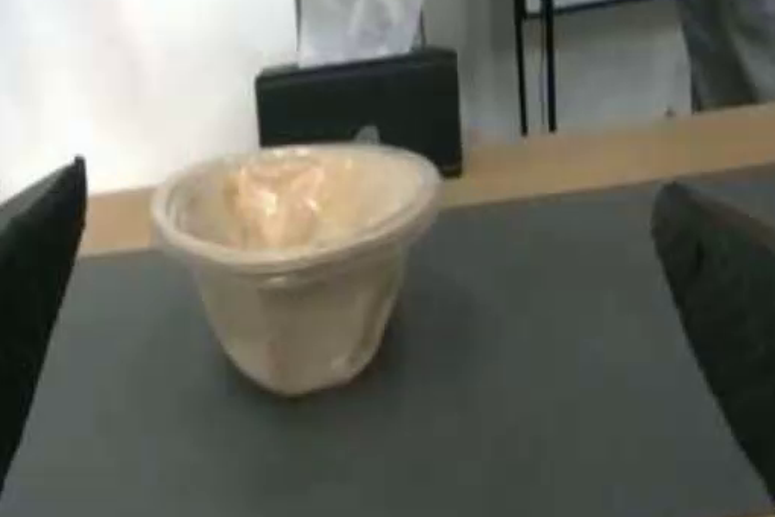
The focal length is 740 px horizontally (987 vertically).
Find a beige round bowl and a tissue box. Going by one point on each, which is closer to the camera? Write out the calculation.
Beige round bowl: pixel (274, 298), depth ≈ 32.2 cm
Tissue box: pixel (389, 101), depth ≈ 72.3 cm
Compare the depths: 32.2 < 72.3
Answer: beige round bowl
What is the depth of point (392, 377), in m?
0.37
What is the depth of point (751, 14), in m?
1.22
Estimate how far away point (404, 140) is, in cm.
72.8
